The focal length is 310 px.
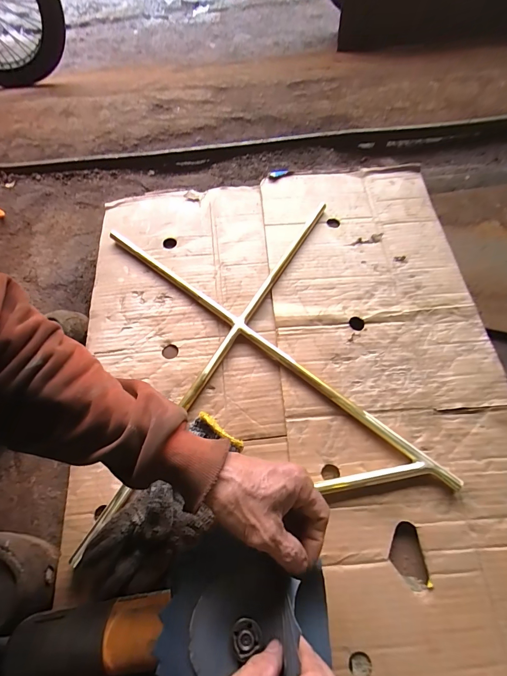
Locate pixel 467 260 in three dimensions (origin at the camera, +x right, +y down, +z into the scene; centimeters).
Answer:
(38.2, -13.9, 55.5)

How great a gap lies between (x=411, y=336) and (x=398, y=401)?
11.2cm

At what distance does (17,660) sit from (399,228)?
2.532 feet

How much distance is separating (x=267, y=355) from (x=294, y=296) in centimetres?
11.8

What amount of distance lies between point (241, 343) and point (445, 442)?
0.321m

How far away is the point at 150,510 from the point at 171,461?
15.2 centimetres

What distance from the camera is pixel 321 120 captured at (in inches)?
31.62

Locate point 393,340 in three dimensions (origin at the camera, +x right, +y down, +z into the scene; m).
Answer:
(0.223, 0.004, 0.495)

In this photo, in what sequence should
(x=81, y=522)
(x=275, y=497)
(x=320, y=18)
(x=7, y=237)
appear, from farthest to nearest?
(x=320, y=18), (x=7, y=237), (x=81, y=522), (x=275, y=497)

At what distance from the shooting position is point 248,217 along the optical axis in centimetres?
60.6

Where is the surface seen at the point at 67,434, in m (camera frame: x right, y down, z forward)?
(-0.156, 0.080, 0.259)

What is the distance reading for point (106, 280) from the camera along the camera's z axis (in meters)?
0.544

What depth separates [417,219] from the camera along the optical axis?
1.908 feet

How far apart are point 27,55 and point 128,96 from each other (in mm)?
358

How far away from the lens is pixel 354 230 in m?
0.583

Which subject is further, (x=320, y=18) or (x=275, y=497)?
(x=320, y=18)

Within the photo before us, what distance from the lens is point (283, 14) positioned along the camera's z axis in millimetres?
1199

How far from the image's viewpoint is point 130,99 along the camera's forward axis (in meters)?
0.820

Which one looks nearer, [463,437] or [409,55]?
[463,437]

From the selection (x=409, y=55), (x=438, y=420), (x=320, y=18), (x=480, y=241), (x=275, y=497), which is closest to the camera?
(x=275, y=497)

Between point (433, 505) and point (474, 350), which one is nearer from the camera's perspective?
point (433, 505)

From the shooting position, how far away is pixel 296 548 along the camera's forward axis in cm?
27.2

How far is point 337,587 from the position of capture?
0.363 metres
